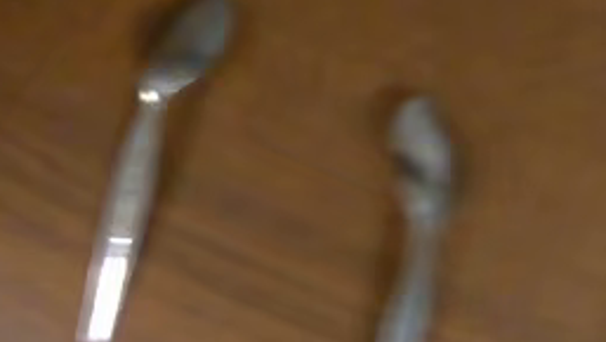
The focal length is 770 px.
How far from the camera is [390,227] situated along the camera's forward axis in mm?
264

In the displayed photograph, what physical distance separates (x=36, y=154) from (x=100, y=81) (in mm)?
34

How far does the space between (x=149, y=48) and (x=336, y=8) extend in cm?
6.8

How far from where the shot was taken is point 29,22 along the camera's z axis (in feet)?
0.928

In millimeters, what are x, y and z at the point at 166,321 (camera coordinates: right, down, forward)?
(-46, 52, 274)

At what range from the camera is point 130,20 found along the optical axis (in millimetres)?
278

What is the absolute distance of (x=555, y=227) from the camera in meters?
0.257

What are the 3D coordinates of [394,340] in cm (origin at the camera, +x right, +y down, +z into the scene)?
(3.2, 5.8, 26.3)

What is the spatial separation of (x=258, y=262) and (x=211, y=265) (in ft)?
0.054

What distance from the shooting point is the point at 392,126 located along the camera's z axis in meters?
0.264

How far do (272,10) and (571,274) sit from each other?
13.8 cm

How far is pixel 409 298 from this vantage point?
10.35 inches

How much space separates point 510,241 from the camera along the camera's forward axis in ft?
0.848

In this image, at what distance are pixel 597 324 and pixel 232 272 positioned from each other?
0.126m

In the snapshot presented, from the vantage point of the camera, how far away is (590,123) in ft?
0.838

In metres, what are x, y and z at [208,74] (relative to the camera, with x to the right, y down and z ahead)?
(-0.033, -0.034, 0.273)

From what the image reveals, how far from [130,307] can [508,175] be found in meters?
0.138

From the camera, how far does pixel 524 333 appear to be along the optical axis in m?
0.258
